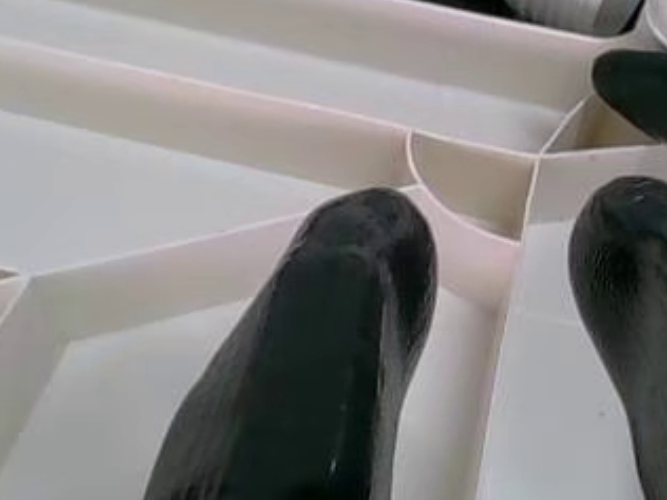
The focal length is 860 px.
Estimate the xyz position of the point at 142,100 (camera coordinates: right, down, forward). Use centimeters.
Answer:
(-5.2, -4.1, 23.8)

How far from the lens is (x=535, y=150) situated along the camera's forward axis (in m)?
0.245

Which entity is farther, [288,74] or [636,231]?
[288,74]

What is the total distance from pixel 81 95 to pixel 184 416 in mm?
191

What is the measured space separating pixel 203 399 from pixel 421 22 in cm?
19.9

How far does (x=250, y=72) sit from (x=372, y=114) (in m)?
0.041

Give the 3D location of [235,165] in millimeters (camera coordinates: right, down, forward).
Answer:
(-26, -23, 239)

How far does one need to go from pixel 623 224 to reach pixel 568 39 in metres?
0.172

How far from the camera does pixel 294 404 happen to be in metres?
0.064

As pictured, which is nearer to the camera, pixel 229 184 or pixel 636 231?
pixel 636 231

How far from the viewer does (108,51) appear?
267mm

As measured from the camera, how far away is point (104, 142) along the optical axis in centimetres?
24.5

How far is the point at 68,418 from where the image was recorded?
0.204 m

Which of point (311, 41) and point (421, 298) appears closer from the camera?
point (421, 298)

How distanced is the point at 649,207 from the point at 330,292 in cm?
3.4

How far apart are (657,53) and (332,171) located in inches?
3.63

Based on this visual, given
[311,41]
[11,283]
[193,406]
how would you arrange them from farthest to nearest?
[311,41] → [11,283] → [193,406]

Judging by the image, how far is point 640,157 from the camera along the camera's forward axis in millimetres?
231

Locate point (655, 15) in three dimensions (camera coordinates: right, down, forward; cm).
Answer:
(8.7, -6.3, 21.9)

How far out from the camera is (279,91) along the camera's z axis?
0.257 metres

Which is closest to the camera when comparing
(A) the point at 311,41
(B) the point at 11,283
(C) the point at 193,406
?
(C) the point at 193,406

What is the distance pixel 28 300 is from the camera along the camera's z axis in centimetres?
20.3

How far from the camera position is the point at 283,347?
0.068 meters
